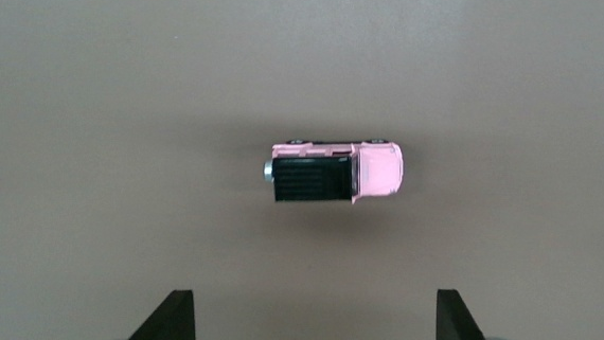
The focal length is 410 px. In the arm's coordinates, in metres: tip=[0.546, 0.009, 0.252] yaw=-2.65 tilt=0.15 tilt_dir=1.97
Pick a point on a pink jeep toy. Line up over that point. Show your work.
Pink jeep toy: at (304, 171)
Where the gripper would land: (334, 152)
Offset right in the image ≈ -0.028 m
Offset up in the image ≈ -0.014 m
Image right, in the arm's axes = (cos(yaw), sin(yaw)) = (cos(-2.65), sin(-2.65)) = (-0.882, -0.472)
Image up, in the arm's axes = (-sin(yaw), cos(yaw)) = (0.472, -0.882)
Move = offset right · image right + offset up · image up = -0.028 · (-0.882, -0.472) + (-0.014) · (0.472, -0.882) = (0.018, 0.026) m
Goal = tip + move = (0.546, 0.009) + (0.018, 0.026) = (0.564, 0.035) m
Length of the move = √(0.018² + 0.026²) = 0.032 m
Lined up before the move (within 0.02 m)? 0.032 ≥ 0.02, so no
